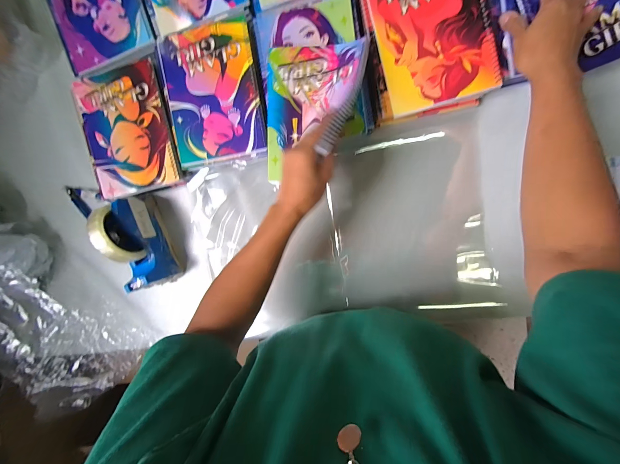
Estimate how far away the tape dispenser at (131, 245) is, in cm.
44.3
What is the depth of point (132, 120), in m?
0.439
